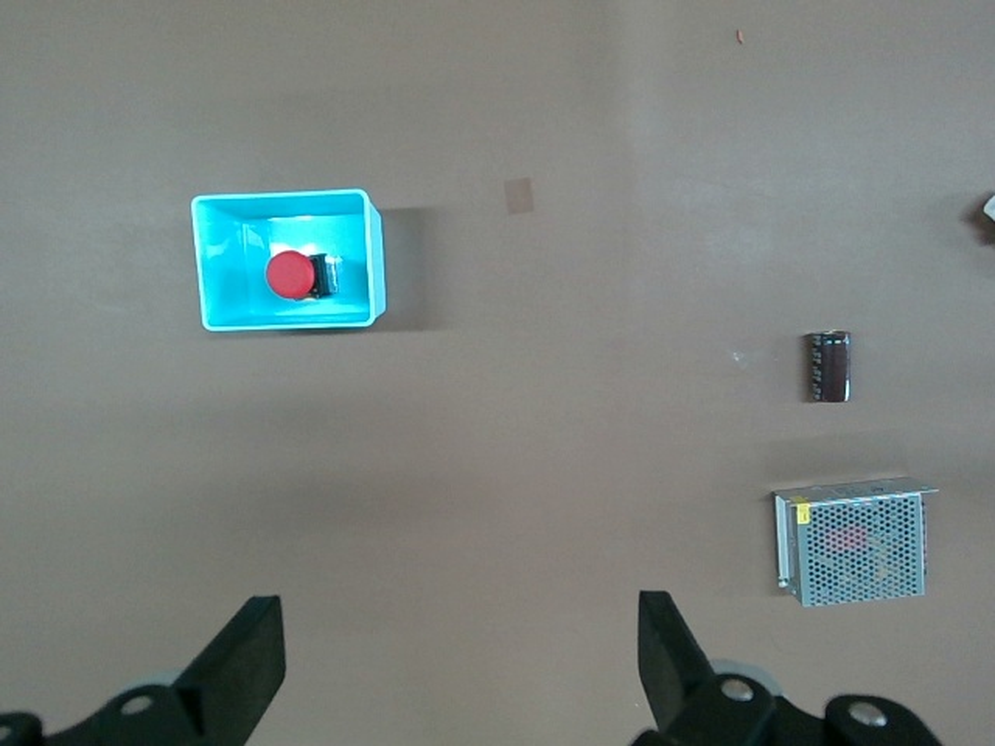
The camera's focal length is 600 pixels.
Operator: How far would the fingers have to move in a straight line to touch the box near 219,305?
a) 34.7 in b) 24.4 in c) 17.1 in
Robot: c
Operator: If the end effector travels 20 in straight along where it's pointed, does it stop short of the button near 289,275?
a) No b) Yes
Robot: a
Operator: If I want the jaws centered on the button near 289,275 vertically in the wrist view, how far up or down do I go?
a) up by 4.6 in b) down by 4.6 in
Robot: a
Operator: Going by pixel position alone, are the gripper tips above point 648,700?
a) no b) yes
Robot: b
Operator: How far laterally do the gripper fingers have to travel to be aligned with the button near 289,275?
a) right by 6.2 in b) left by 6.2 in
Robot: b
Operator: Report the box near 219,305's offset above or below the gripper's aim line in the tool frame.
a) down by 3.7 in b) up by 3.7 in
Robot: b
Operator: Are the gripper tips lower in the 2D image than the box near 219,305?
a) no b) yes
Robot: b
